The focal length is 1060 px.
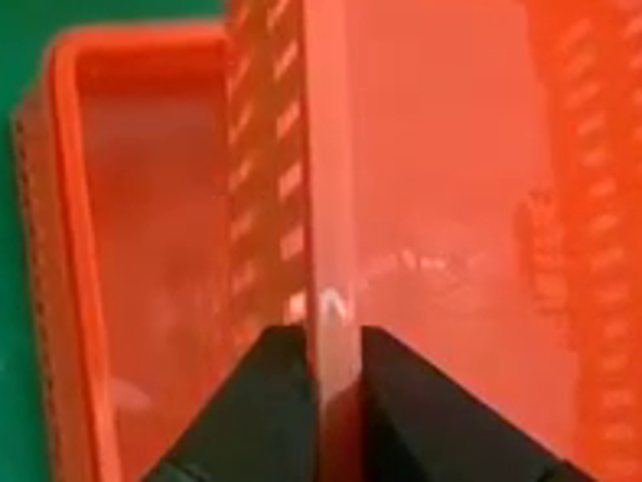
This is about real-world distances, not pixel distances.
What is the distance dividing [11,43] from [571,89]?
160mm

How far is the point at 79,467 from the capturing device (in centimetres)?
25.7

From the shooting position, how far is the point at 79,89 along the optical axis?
0.246m

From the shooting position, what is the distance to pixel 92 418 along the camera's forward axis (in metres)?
0.231

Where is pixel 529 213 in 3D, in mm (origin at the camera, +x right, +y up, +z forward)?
(35, 5, 186)

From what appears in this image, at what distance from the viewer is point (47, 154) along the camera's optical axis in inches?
9.45

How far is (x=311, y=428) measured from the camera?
3.23 inches

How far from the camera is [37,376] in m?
0.292

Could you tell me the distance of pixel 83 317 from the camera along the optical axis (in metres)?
0.230

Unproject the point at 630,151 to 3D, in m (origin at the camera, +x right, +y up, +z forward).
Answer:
(0.054, 0.016, 0.194)

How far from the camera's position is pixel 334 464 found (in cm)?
9.1

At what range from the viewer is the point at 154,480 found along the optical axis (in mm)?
72

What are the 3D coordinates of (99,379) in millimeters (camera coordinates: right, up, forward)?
(-49, -30, 229)
